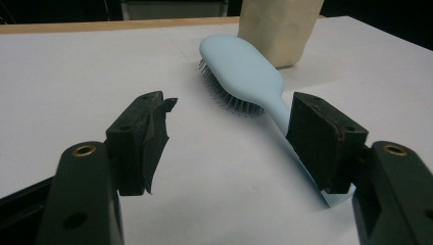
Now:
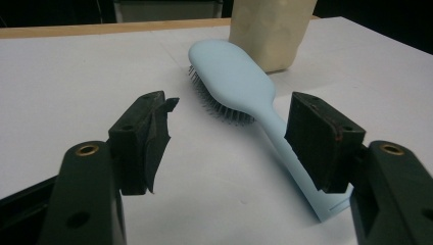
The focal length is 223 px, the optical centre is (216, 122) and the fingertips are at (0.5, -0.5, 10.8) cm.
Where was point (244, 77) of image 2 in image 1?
[254, 70]
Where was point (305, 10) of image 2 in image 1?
[314, 6]
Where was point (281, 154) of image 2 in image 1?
[289, 146]
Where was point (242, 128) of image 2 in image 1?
[251, 119]
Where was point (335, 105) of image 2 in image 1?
[340, 102]
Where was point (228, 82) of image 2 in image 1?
[238, 74]
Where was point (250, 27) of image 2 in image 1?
[259, 23]
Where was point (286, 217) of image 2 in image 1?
[296, 202]
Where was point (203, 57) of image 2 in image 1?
[214, 51]
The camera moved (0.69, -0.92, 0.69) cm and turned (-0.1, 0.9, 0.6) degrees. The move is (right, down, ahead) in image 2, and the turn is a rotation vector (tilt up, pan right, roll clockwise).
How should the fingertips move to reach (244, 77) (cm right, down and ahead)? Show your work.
Match in image 1: (254, 70)
Lens distortion: small
Corrected for the turn = (254, 70) rotated by (0.1, -0.9, -0.6) degrees = (250, 69)
Shift in y = 69 − 77 = -8 px, too small to triangulate
Estimated depth ≈ 22.3 cm
Right of the camera = (x − centre x) × depth / focal length = (244 − 216) × 22.3 / 223 = 2.8 cm
Down from the camera = (y − centre y) × depth / focal length = (77 − 122) × 22.3 / 223 = -4.5 cm
Offset = (right, down, depth) − fingertips = (2.8, -4.5, 22.3) − (0.5, -0.5, 10.8) = (2.3, -4.0, 11.5) cm
Between the fingers? no
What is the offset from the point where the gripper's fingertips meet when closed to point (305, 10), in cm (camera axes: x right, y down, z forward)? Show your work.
Match in image 1: (314, 6)
Lens distortion: small
Corrected for the turn = (314, 6) rotated by (0.1, -0.9, -0.6) degrees = (309, 5)
Shift in y = 5 − 10 = -5 px, too small to triangulate
Estimated depth ≈ 26.3 cm
Right of the camera ≈ 10.6 cm
Down from the camera ≈ -13.4 cm
Offset = (right, down, depth) − fingertips = (10.6, -13.4, 26.3) − (0.5, -0.5, 10.8) = (10.1, -12.9, 15.5) cm
Between the fingers? no
